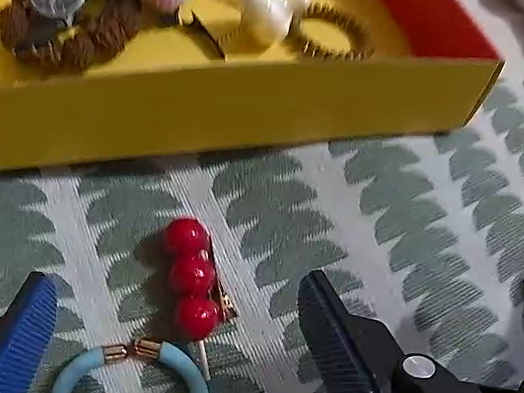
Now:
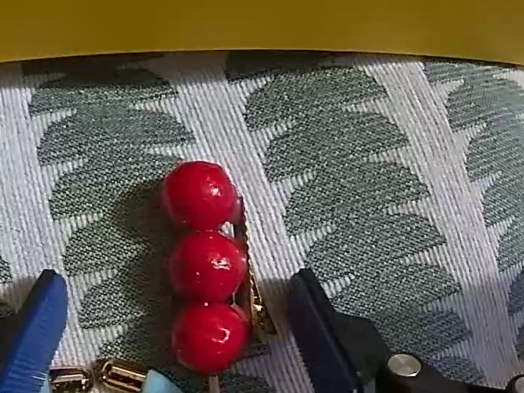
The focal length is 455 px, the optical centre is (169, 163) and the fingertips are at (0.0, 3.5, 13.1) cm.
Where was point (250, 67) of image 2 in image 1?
[214, 158]
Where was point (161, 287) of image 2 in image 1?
[167, 292]
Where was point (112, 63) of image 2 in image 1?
[128, 160]
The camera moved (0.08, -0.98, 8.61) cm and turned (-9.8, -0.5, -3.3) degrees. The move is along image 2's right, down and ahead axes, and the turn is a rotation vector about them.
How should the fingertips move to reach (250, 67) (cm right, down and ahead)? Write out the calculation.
Match in image 1: (214, 158)
Lens distortion: small
With the camera's turn undone = (214, 158) rotated by (9.8, 0.5, 3.3) degrees = (221, 82)
Parallax in x = 221 - 250 = -29 px
Pixels from centre = 221 - 169 = 52 px
Depth = (focal length · move right - pixels from centre · move ahead) / parallax = (455 · 0.08 - 52 · 8.61) / (-29) = (36.4 - 447.72) / (-29) = -411.32 / (-29) = 14.2 cm
Right of the camera = (x - centre x) · depth / focal length = (250 - 169) · 14.2 / 455 = 2.5 cm
Down from the camera = (y - centre y) · depth / focal length = (67 - 163) · 14.2 / 455 = -3.0 cm
From the fingertips = (right, down, depth) - fingertips = (2.5, -3.0, 14.2) - (0.0, 3.5, 13.1) = (2.5, -6.5, 1.1) cm
If I closed now, would that point be between the fingertips? no
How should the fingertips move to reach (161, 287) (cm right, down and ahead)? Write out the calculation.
Match in image 1: (167, 292)
Lens distortion: small
With the camera's turn undone = (167, 292) rotated by (9.8, 0.5, 3.3) degrees = (166, 211)
Parallax in y = 211 - 287 = -76 px
Pixels from centre = 211 - 163 = 48 px
Depth = (focal length · move down - pixels from centre · move ahead) / parallax = (455 · (-0.98) - 48 · 8.61) / (-76) = (-445.9 - 413.28) / (-76) = -859.18 / (-76) = 11.3 cm
Right of the camera = (x - centre x) · depth / focal length = (161 - 169) · 11.3 / 455 = -0.2 cm
Down from the camera = (y - centre y) · depth / focal length = (287 - 163) · 11.3 / 455 = 3.1 cm
From the fingertips = (right, down, depth) - fingertips = (-0.2, 3.1, 11.3) - (0.0, 3.5, 13.1) = (-0.2, -0.4, -1.8) cm
If I closed now, would that point be between the fingertips? yes
